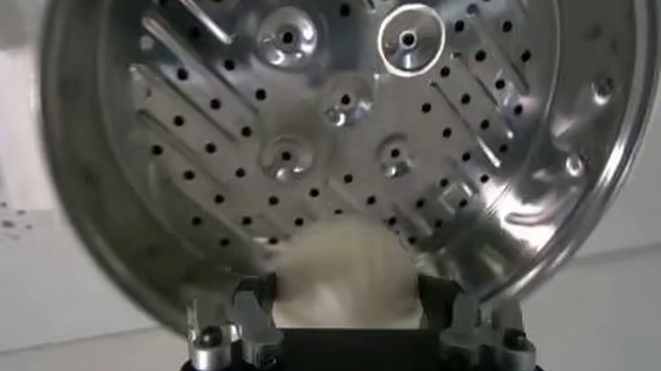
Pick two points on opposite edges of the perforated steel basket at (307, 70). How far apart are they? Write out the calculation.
Actual span: about 29.3 cm
Edge pixels: (44, 123), (643, 123)
Apparent span = 643 - 44 = 599 px
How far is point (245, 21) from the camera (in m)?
0.25
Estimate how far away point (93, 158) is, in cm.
23.6
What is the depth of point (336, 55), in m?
0.27
